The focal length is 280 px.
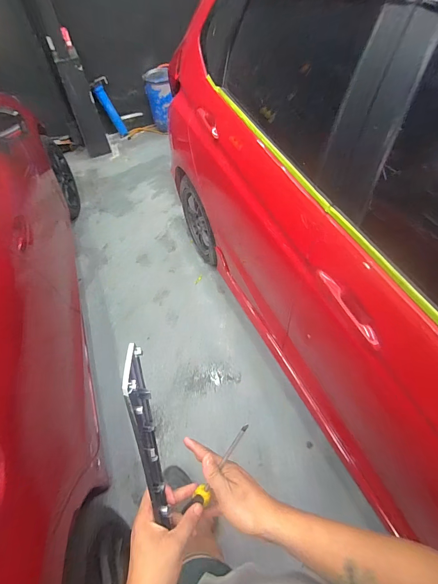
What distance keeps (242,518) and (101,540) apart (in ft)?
2.729

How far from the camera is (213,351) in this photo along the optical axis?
1.663 meters

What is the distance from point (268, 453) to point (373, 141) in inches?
52.29

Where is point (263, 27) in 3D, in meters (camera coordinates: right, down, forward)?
(0.155, -0.921, 0.988)

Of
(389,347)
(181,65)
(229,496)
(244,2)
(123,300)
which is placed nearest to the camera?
(229,496)

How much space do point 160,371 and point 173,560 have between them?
125.2cm

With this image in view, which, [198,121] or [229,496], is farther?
[198,121]

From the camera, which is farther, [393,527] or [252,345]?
[252,345]

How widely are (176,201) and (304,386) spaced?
209.4 centimetres

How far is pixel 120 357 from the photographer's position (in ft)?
5.560

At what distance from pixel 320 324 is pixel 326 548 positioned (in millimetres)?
694

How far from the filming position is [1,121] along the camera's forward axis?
1.405 metres

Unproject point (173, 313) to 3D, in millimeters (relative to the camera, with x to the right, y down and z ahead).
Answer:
(-305, 146, 1897)

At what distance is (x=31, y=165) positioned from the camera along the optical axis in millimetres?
1992

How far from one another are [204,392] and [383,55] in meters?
1.441

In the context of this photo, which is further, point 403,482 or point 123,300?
point 123,300

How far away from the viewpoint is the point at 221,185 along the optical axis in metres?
1.358

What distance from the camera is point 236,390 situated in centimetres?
153.8

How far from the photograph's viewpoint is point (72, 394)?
3.552 ft

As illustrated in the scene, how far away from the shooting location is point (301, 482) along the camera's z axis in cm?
127.5

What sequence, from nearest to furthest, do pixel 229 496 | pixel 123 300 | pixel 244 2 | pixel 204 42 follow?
pixel 229 496, pixel 244 2, pixel 204 42, pixel 123 300

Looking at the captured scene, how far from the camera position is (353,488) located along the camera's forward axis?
3.972ft

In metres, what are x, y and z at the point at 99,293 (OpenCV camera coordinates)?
(-0.862, 0.007, 2.057)
